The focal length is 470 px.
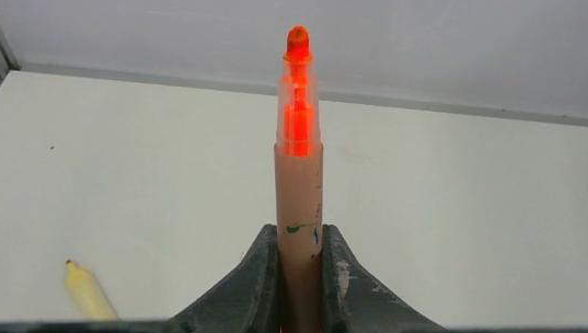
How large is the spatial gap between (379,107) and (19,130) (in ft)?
1.465

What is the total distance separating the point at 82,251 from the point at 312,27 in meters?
0.366

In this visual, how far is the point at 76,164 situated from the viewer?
54.1 centimetres

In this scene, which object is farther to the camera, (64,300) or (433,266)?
(433,266)

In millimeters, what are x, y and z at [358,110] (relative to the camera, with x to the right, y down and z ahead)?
(87, -75, 633)

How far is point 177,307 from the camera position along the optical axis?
44.8cm

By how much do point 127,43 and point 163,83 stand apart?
0.069 m

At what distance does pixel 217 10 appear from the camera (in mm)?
576

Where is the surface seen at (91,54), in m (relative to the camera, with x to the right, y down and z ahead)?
(-0.269, -0.149, 0.638)

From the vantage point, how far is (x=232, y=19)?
1.915ft

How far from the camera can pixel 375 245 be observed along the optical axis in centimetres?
50.5

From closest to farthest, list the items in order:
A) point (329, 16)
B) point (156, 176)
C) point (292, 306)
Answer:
point (292, 306)
point (156, 176)
point (329, 16)

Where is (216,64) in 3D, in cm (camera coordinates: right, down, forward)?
(-10.4, -13.7, 64.0)

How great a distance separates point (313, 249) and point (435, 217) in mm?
452

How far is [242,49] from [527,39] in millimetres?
361

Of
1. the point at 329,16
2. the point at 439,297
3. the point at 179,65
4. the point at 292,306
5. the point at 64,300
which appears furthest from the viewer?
the point at 179,65

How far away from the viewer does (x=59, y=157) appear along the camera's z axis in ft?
1.787

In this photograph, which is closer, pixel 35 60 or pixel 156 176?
pixel 156 176

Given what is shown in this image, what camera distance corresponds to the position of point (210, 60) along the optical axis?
2.088ft

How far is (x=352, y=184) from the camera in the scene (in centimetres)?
55.4

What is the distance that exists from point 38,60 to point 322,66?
0.383m

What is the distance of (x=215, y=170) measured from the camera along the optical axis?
552 millimetres

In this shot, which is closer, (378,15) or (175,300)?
(175,300)
